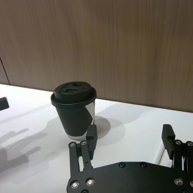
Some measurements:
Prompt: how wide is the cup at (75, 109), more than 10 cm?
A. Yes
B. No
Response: B

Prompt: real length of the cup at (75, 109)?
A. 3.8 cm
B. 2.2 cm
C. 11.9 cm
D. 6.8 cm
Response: C

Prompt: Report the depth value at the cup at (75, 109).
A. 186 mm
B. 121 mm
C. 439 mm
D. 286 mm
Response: D

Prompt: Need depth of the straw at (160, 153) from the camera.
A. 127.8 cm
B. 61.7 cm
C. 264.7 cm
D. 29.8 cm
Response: D

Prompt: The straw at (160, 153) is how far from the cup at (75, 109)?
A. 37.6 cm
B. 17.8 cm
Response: B

